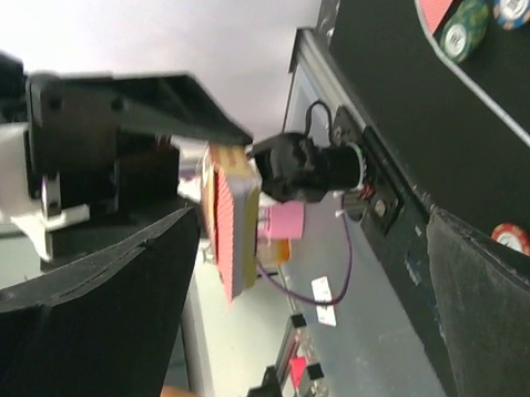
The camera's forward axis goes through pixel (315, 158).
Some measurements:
Q: Please determine the vector pointing from the gripper's fingertips to the red chip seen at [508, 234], with components in mm along the camera axes (x right, y down, z forward).
A: [158, 42, 202]
